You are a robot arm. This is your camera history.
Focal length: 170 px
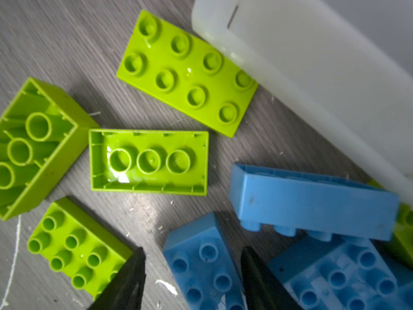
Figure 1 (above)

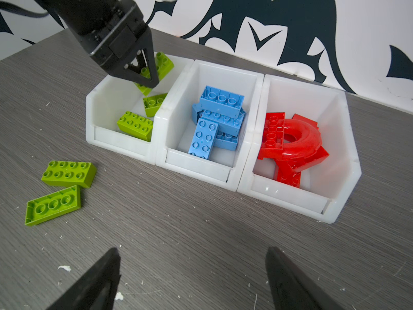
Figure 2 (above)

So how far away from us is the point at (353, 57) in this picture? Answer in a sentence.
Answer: Judging by eye, the point at (353, 57) is 40.4 cm from the camera.
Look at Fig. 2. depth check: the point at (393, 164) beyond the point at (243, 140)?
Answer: yep
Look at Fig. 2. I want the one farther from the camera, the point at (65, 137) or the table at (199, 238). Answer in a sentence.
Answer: Of the two, the point at (65, 137) and the table at (199, 238), the farther is the point at (65, 137).
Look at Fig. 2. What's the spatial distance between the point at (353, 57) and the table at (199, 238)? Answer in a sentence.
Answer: The distance of the point at (353, 57) from the table at (199, 238) is about 48.3 cm.
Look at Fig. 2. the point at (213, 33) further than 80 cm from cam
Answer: nope
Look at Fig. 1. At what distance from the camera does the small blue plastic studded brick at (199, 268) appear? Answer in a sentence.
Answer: The range from the camera to the small blue plastic studded brick at (199, 268) is 8.8 cm.
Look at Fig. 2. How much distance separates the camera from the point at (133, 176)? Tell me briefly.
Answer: The point at (133, 176) sits 26.6 cm from the camera.
